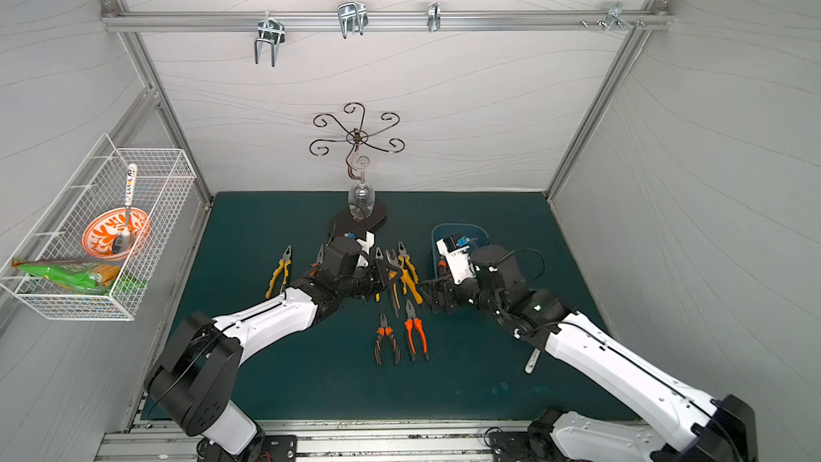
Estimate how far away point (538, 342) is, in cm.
53.9
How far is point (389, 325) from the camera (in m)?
0.934
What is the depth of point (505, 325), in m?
0.568
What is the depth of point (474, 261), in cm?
60.1
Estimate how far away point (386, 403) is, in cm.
82.3
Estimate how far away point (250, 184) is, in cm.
124.2
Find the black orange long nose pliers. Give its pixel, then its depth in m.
(385, 329), 0.920 m
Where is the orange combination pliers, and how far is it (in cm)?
(411, 321), 92.9 cm
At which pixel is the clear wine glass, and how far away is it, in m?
(361, 199), 0.982 m
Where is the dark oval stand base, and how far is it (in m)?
(379, 211), 1.166 m
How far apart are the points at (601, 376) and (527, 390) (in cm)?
39.6
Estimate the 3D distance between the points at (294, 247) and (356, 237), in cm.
34.3
